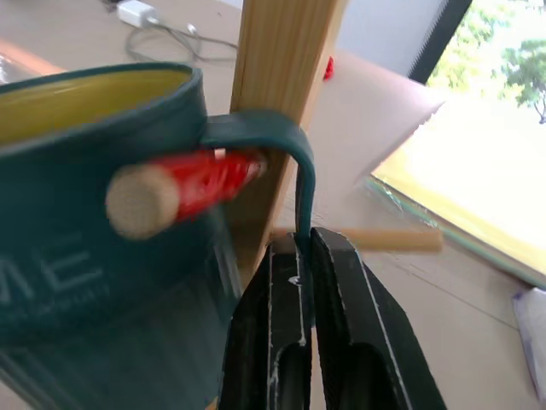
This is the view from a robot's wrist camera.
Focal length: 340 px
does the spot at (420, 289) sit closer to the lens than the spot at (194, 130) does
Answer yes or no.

no

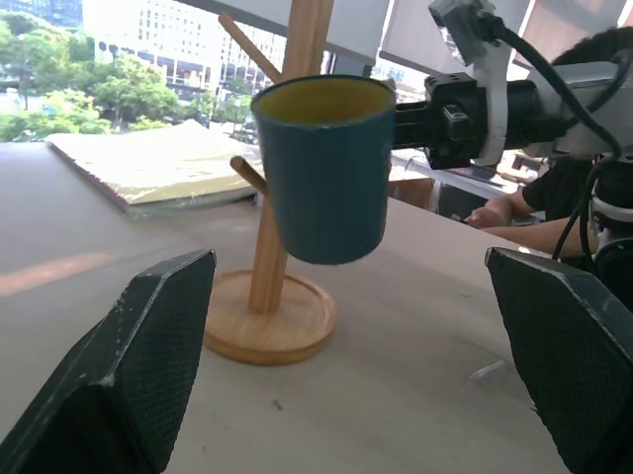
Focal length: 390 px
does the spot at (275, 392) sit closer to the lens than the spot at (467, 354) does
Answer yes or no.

yes

